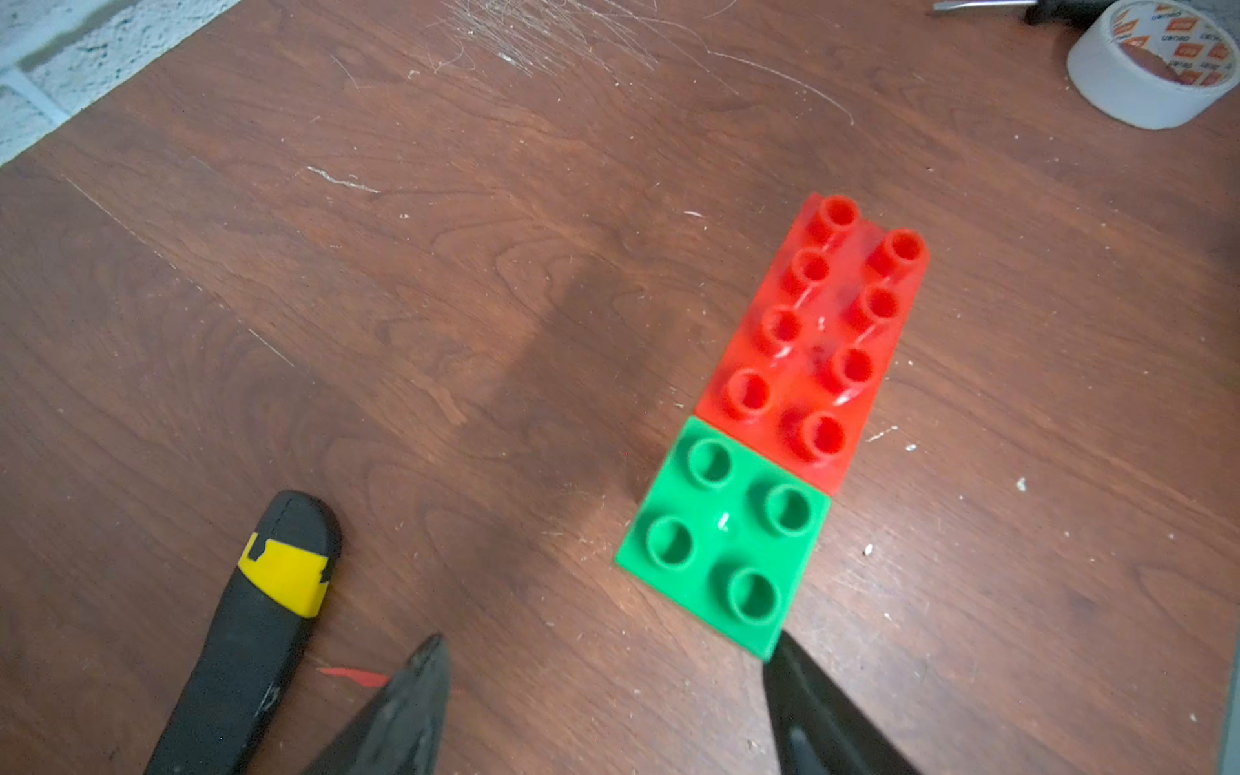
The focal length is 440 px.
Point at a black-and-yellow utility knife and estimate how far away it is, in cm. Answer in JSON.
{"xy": [281, 574], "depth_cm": 18.7}
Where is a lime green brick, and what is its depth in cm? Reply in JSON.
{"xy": [721, 539], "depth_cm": 8.0}
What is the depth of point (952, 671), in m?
0.194
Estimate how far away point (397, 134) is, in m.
0.289
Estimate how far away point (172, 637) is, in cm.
19.5
